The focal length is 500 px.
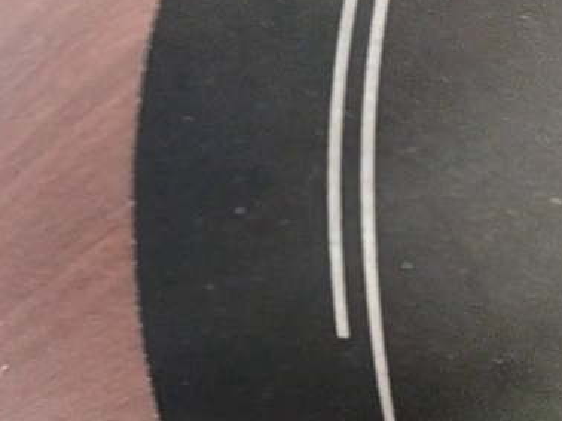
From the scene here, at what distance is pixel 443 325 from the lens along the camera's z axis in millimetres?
92

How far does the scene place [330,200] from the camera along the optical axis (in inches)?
3.92

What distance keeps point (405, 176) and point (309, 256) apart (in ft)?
0.08

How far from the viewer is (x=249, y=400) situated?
0.333 feet

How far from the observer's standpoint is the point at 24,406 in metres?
0.12

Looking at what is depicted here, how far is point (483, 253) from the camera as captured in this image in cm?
9.1

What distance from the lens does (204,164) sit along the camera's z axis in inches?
4.22

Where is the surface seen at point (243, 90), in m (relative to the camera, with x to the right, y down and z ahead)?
(-0.008, -0.026, 0.106)

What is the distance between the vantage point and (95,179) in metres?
0.12

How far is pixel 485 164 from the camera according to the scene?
9.2 centimetres

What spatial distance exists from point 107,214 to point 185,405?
0.05m

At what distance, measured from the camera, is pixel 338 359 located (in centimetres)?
9.7

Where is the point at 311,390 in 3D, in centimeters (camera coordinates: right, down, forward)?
(0.6, 3.7, 9.8)

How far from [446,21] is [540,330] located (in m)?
0.06

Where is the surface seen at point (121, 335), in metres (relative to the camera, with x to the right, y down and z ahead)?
(-0.038, 0.029, 0.113)

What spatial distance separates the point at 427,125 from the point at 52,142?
0.302ft

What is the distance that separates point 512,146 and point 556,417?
0.05 metres

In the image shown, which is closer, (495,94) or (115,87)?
(495,94)

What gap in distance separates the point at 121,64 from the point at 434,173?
0.08 m

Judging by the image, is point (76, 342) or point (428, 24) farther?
point (76, 342)

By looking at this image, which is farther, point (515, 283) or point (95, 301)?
point (95, 301)
